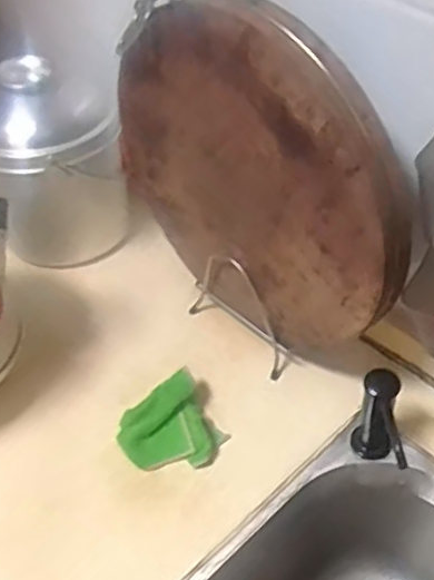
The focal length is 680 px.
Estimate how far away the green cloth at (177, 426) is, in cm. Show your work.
Opposite edges: (121, 451), (204, 390)
Physical size: about 11.2 cm
Apparent size = sqrt((204 - 121)^2 + (451 - 390)^2) = 103 px
Distance from the camera = focal length * physical size / apparent size = 680 * 11.2 / 103 = 73.9 cm
